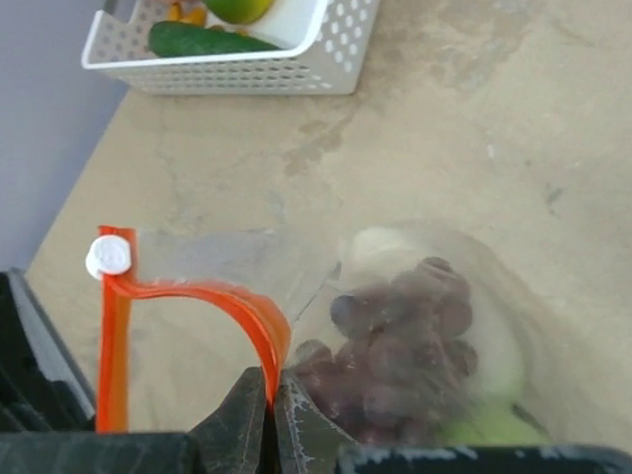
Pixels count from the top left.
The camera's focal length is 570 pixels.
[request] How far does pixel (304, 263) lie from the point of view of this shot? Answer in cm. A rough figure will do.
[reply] Approximately 45 cm
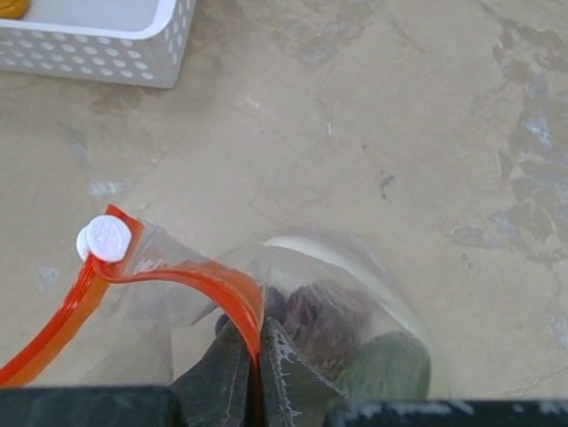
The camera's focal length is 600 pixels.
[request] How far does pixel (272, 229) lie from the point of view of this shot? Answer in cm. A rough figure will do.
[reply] Approximately 39 cm
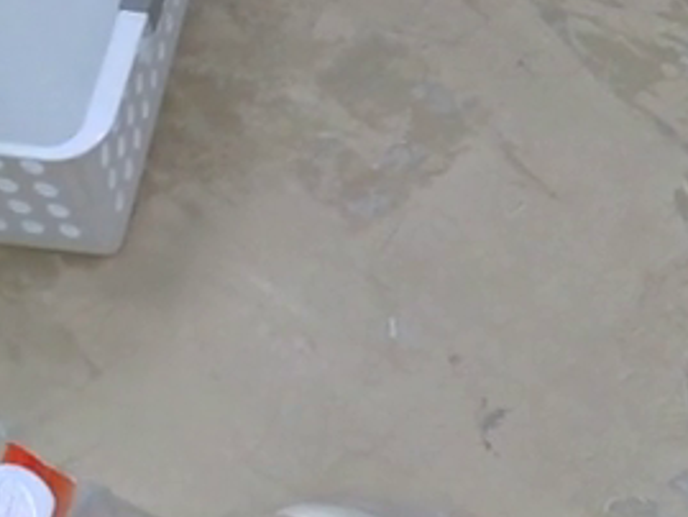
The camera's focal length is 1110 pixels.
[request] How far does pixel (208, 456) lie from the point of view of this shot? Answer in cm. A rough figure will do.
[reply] Approximately 41 cm
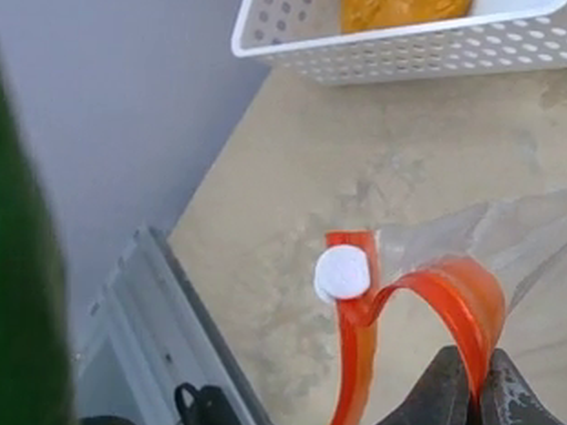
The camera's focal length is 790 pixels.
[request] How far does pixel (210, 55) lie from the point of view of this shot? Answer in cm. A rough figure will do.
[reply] Approximately 71 cm
